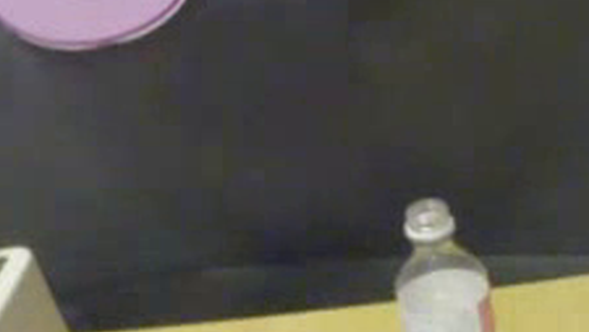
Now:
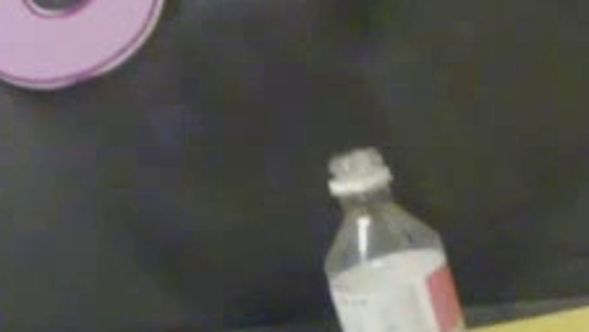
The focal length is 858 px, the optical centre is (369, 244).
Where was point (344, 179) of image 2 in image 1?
[419, 227]
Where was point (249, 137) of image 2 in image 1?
[267, 105]
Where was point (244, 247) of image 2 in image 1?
[256, 198]
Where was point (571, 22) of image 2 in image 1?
[567, 34]
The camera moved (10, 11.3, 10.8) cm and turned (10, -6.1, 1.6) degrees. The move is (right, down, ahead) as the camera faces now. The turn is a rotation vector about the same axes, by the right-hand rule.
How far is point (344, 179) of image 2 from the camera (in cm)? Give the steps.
Match in image 1: (419, 227)
Lens distortion: too large to triangulate
Depth by eye ≈ 40.7 cm
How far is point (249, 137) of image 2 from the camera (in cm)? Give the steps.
Match in image 1: (267, 105)
Lens distortion: too large to triangulate
Depth by eye ≈ 79.0 cm
